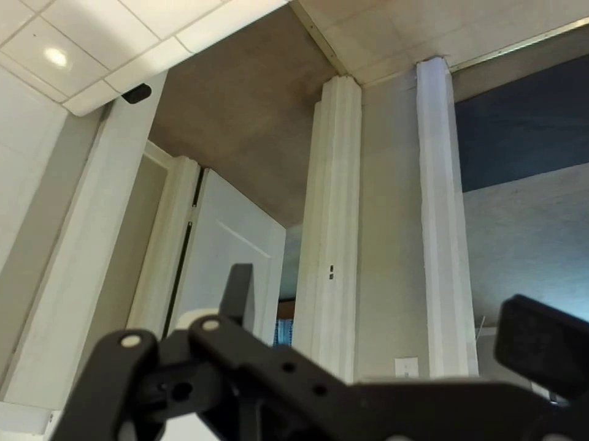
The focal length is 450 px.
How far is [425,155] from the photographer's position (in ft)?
5.02

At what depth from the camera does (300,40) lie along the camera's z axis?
1739mm

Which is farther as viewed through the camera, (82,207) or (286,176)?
(286,176)

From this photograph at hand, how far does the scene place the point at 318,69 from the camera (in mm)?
1855

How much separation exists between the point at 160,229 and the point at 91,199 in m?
1.70

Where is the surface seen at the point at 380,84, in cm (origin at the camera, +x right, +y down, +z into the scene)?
(34.8, -55.4, 183.9)

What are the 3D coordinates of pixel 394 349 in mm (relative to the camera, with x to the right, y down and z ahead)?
(294, 382, 1327)

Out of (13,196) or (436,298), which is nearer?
(13,196)

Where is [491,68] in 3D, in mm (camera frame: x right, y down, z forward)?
(780, -606, 1797)

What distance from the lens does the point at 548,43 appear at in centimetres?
167.4

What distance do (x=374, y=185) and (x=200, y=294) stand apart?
3.792ft

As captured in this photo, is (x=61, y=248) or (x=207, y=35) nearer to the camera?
(x=207, y=35)

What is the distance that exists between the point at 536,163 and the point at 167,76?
6.033 feet

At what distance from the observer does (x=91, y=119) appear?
77.6 centimetres

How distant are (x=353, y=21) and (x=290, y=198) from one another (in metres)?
1.29

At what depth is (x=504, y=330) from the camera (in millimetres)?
151

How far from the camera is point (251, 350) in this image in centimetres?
10.0

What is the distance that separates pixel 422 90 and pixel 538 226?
5.396 ft

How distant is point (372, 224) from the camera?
1.56 m

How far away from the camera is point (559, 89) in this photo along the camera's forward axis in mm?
1848

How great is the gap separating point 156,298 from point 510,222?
2.15 meters

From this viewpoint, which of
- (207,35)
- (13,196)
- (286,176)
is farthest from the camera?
(286,176)

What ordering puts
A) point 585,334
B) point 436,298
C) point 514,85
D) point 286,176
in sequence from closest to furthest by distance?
1. point 585,334
2. point 436,298
3. point 514,85
4. point 286,176
